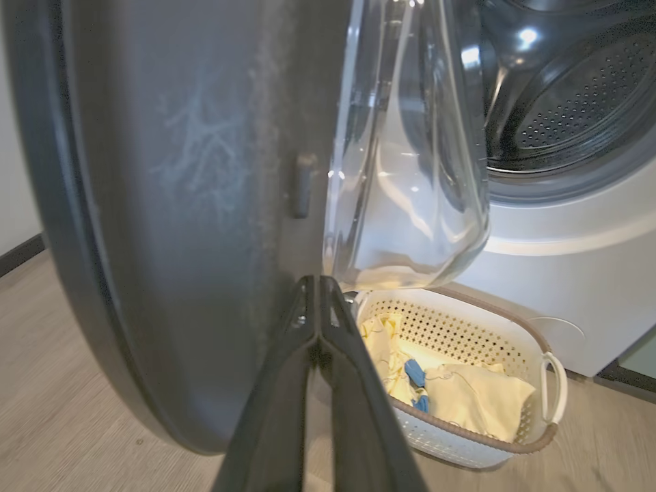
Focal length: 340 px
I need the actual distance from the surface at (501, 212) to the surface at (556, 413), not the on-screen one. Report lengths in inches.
10.7 in
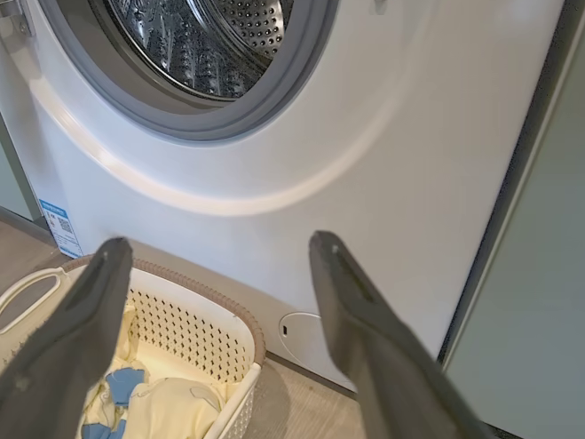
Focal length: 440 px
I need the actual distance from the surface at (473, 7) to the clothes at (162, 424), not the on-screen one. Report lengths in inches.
16.1 in
